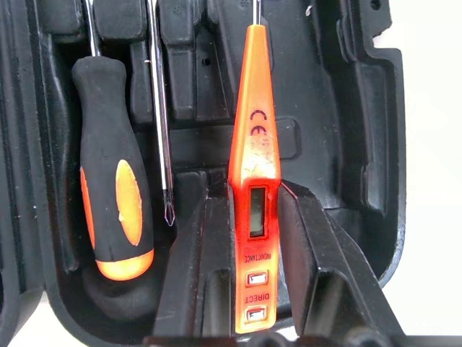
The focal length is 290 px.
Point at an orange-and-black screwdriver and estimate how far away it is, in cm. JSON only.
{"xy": [112, 188], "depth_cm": 10.1}
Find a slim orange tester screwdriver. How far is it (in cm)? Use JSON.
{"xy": [254, 144], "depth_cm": 9.2}
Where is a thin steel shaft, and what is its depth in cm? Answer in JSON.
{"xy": [161, 131], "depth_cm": 10.9}
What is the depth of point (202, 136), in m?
0.121
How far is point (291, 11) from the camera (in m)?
0.128
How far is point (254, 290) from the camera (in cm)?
9.7
